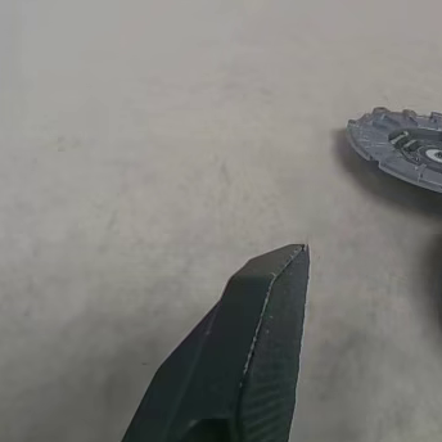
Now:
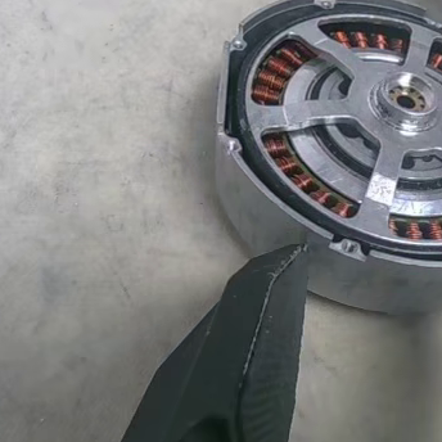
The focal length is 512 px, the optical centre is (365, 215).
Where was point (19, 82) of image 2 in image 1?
[218, 196]
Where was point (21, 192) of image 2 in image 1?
[211, 277]
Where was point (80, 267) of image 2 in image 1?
hidden
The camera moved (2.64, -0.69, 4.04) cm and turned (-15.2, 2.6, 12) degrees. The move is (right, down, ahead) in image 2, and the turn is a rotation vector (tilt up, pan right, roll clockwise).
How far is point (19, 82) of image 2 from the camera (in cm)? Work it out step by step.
Same point in image 1: (218, 196)
Lens distortion: too large to triangulate
Depth by eye ≈ 13.6 cm
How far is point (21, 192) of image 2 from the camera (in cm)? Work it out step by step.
Same point in image 1: (211, 277)
Lens distortion: too large to triangulate
Depth by eye ≈ 12.0 cm
